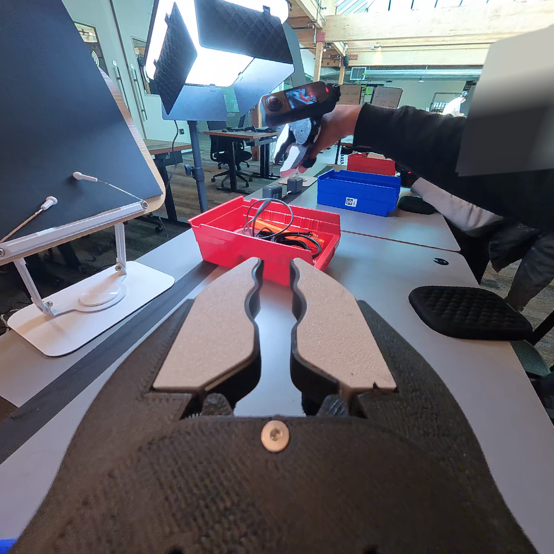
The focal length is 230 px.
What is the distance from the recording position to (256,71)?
1.737 feet

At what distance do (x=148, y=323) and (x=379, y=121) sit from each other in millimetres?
511

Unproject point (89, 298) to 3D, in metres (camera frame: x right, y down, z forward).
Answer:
(-0.340, 0.039, 0.421)

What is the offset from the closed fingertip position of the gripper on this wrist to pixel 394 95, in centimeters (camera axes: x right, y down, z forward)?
(102.3, -157.0, 188.3)

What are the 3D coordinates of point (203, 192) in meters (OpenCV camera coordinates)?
(-0.238, -0.274, 0.755)

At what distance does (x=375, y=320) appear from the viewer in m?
0.086

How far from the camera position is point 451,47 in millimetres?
4894

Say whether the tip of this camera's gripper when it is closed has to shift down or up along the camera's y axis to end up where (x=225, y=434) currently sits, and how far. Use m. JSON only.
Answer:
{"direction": "down", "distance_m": 0.043}

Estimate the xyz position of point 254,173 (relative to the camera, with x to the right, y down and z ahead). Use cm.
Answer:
(-44.0, -198.4, 445.7)

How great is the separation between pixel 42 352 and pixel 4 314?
5.231 feet

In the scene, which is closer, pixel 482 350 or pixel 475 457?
pixel 475 457

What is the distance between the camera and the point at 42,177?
0.302 m

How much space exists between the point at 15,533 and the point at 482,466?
352 mm

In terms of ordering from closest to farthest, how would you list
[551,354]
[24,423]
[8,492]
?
[8,492] < [24,423] < [551,354]

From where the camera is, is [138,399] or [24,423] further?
[24,423]

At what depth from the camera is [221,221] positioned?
1.943 feet

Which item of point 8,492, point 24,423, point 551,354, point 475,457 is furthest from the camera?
point 551,354

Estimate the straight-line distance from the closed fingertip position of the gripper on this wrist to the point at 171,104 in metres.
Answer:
0.557

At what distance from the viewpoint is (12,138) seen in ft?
0.928

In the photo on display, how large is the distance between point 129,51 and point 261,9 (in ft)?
18.901

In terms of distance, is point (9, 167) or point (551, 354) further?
point (551, 354)

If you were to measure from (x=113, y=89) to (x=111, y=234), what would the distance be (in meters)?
2.212

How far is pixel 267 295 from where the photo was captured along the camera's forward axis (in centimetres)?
46.6

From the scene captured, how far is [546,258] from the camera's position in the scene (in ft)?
2.676

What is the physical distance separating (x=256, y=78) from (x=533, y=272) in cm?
113.4

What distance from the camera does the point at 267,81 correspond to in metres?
0.518

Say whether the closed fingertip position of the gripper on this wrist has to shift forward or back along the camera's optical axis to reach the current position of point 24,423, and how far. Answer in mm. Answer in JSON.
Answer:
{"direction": "forward", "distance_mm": 121}
